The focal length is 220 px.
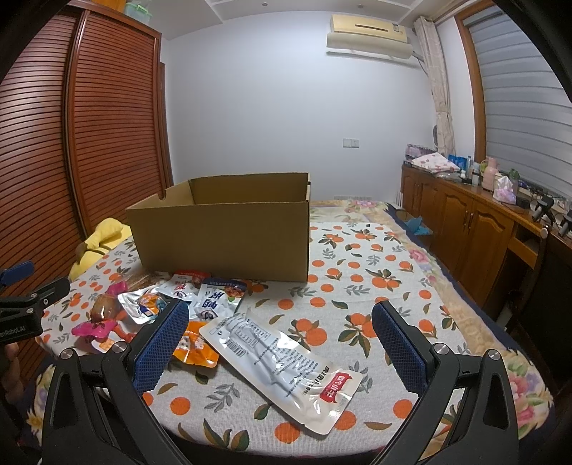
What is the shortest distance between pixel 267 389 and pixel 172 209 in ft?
0.859

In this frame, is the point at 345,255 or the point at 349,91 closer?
the point at 345,255

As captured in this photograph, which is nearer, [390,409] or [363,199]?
[390,409]

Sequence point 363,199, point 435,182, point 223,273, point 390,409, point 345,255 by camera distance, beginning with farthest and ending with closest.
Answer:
1. point 363,199
2. point 435,182
3. point 345,255
4. point 223,273
5. point 390,409

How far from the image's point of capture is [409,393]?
14.2 centimetres

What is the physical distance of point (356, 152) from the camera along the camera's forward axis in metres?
2.040

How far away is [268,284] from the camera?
32.1 cm

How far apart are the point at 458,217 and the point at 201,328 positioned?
1.643 metres

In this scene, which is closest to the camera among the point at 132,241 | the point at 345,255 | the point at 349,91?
the point at 345,255

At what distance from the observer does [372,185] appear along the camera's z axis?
2.171 meters

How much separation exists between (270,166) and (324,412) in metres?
2.223

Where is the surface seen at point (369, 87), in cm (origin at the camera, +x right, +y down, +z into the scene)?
(90.1, -151.2, 171.5)

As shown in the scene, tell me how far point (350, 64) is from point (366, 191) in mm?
1402

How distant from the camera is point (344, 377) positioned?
0.171m

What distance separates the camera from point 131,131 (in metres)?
0.919

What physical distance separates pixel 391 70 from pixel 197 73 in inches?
81.16

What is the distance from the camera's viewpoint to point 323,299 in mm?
286

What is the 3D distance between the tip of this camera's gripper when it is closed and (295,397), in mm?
102

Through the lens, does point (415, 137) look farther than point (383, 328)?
Yes

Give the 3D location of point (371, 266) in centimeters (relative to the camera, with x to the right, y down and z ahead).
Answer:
(15.5, 4.9, 34.6)

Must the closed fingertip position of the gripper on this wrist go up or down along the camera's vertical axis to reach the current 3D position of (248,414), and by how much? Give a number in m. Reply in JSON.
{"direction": "down", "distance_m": 0.118}

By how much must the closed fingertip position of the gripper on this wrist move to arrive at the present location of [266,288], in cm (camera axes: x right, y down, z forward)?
(-2.0, 3.7, 18.5)

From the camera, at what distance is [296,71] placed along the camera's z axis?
5.639 ft

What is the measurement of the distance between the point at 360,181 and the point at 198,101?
194.0 centimetres

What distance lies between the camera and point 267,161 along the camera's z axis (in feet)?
7.073

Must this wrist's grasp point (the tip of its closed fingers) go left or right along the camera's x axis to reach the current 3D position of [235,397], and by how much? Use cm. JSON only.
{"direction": "left", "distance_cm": 4.2}

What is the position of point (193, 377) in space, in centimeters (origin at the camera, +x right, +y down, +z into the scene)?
(-8.7, 14.2, 17.8)
